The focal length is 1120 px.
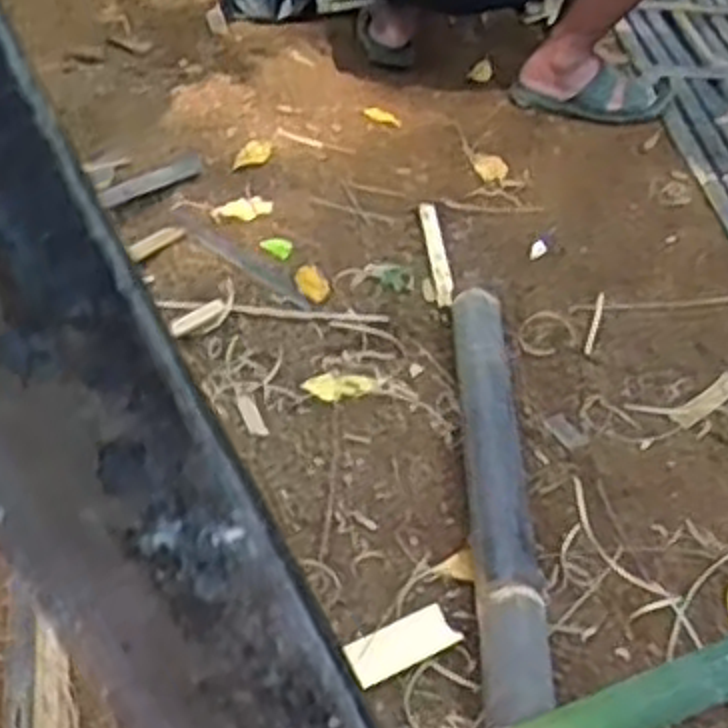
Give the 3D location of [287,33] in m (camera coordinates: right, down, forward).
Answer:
(-0.151, -0.651, 2.199)

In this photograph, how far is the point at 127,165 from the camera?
1.547 meters

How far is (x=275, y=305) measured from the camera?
139.8 centimetres

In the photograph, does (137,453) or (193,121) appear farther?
(193,121)

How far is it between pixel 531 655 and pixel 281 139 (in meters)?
1.078

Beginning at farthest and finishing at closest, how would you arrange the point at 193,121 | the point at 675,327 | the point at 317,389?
the point at 193,121, the point at 675,327, the point at 317,389

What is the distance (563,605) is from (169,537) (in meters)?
0.992

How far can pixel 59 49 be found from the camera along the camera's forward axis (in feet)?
6.721

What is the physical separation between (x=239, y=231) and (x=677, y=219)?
2.260 feet

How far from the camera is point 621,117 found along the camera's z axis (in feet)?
6.482

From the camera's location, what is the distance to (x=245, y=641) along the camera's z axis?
0.151 meters

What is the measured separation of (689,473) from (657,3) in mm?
1601

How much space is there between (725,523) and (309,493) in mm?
450

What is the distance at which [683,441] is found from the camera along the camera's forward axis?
127.6 centimetres

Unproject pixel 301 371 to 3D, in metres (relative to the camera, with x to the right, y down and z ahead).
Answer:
(-0.074, 0.008, 1.308)

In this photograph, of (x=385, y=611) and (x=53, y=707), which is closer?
(x=53, y=707)

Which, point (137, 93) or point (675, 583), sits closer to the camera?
point (675, 583)

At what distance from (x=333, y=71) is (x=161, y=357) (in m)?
1.995

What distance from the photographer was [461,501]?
3.883ft

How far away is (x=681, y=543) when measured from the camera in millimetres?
1138

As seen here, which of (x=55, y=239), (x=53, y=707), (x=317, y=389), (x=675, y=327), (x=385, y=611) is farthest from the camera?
(x=675, y=327)

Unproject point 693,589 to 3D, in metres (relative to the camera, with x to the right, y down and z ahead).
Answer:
(0.325, 0.222, 1.103)

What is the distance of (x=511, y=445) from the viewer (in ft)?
3.975
